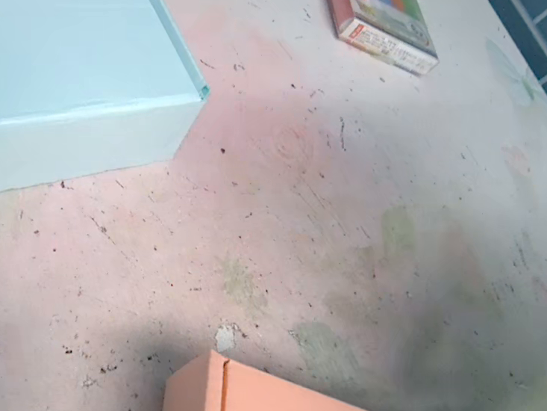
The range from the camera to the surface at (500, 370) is 14.4 inches.
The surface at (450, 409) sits 12.4 inches from the camera.
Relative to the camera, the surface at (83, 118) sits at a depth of 7.6 inches.
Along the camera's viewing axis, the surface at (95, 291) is 8.0 inches out.
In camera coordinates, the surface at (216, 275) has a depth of 9.9 inches.
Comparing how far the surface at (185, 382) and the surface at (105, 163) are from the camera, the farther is the surface at (105, 163).
